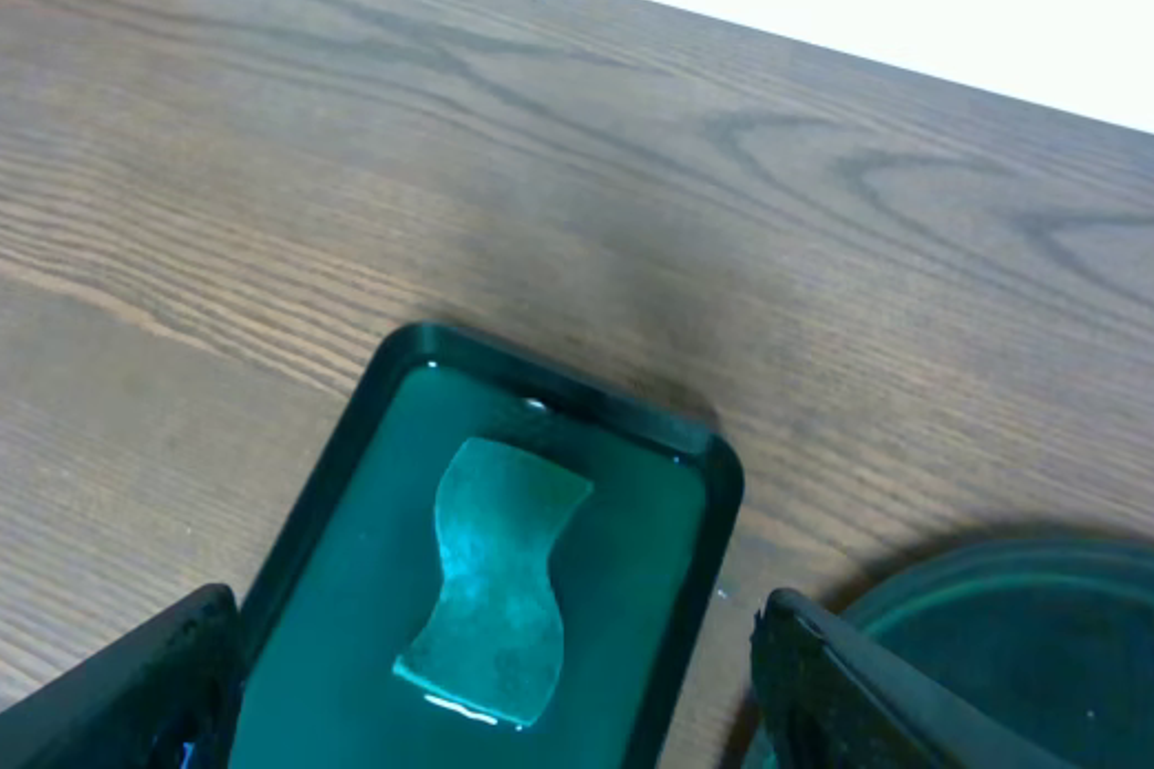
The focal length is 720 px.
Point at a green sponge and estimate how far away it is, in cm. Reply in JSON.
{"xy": [498, 569], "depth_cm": 32.7}
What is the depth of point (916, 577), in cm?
34.8
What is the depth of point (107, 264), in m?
0.425
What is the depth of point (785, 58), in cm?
48.5
